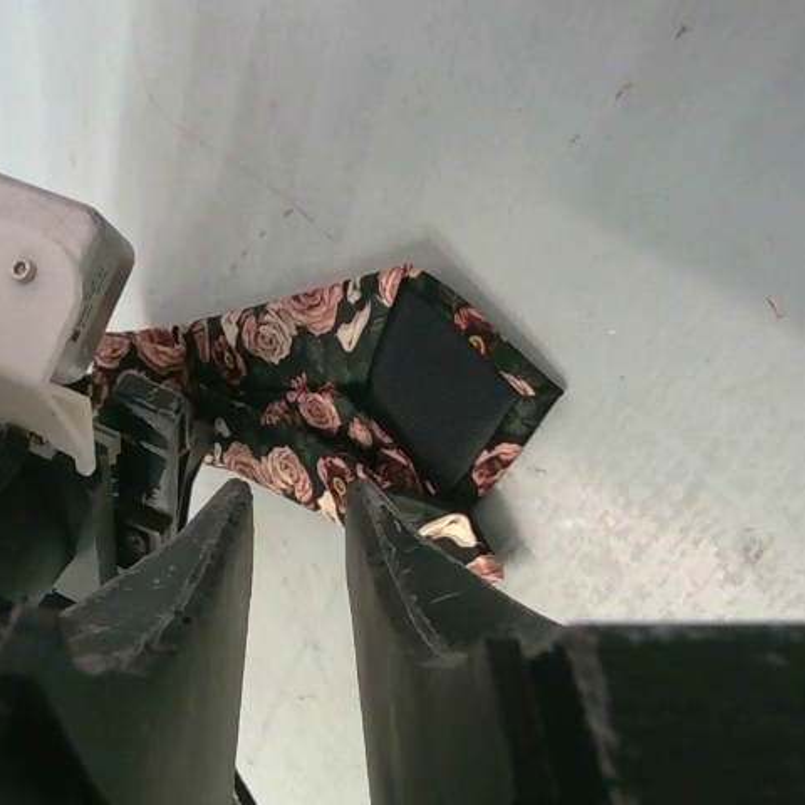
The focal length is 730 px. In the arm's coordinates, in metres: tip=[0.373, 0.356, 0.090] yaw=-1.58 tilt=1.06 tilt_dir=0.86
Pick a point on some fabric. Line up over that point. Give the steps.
Fabric: pixel (270, 364)
Spot straight below the gripper: (528, 421)
Error right in the image ≈ -0.118 m
Error up in the image ≈ -0.005 m, ignoring height (the point only appears above the landing spot because of the viewpoint)
Image right, in the arm's axes = (cos(yaw), sin(yaw)) = (cos(-1.58), sin(-1.58)) = (-0.009, -1.000)
Image up, in the arm's axes = (-sin(yaw), cos(yaw)) = (1.000, -0.009)
Move = error right × image right + error up × image up = -0.118 × (-0.009, -1.000) + (-0.005) × (1.000, -0.009) = (-0.004, 0.118) m
New position = tip + move = (0.373, 0.356) + (-0.004, 0.118) = (0.369, 0.474) m
Distance to move = √((-0.004)² + 0.118²) = 0.118 m
Lined up to begin with (within 0.02 m)? 0.118 ≥ 0.02, so no
